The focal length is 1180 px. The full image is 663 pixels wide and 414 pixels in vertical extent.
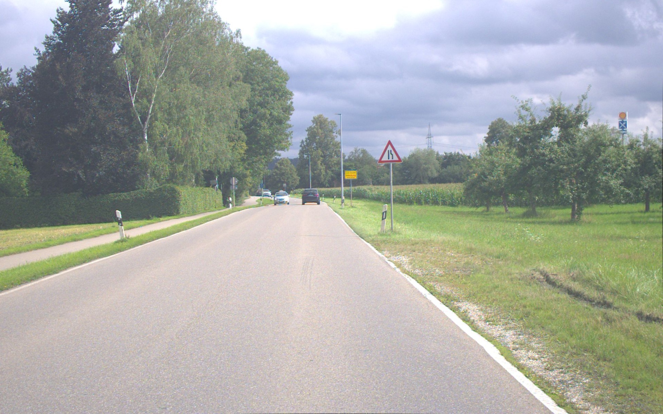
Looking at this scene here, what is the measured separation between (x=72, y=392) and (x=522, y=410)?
337 centimetres

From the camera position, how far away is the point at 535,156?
6055 centimetres

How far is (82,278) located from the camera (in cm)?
2019

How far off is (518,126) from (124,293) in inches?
1848

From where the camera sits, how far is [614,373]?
1010 centimetres

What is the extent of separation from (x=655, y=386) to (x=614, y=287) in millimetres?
8061

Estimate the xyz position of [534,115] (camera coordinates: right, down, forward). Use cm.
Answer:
(1088, -462, 6279)

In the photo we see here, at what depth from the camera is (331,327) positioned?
12.7 meters

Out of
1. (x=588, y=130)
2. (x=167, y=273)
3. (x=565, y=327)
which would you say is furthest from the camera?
(x=588, y=130)

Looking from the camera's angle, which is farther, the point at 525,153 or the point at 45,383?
the point at 525,153

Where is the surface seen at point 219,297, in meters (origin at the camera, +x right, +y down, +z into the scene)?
(-1.49, 1.28, 16.00)

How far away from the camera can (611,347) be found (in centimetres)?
1130

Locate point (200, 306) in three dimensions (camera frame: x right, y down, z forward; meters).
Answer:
(-1.62, 1.29, 14.91)

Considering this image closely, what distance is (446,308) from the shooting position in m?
14.8

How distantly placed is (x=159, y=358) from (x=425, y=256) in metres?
15.4

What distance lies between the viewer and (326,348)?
11136 mm

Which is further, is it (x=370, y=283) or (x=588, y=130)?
(x=588, y=130)

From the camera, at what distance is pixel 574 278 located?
765 inches

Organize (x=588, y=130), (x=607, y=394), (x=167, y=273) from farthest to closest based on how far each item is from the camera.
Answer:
1. (x=588, y=130)
2. (x=167, y=273)
3. (x=607, y=394)

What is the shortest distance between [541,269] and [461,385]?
40.1 ft

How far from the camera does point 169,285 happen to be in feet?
59.7

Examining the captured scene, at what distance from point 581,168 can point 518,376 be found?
1983 inches

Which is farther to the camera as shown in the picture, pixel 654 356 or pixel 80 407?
pixel 654 356
